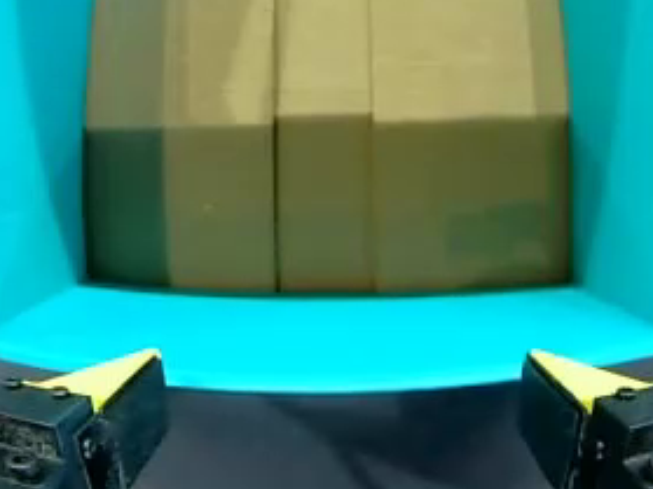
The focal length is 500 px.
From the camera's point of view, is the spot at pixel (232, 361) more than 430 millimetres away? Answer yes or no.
no
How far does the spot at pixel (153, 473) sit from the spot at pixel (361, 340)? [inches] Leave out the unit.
10.0
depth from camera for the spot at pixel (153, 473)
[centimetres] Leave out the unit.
37.6
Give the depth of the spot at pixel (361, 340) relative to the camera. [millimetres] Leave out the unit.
254
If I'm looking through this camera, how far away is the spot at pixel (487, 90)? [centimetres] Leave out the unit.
31.8
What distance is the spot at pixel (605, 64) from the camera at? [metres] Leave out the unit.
0.261
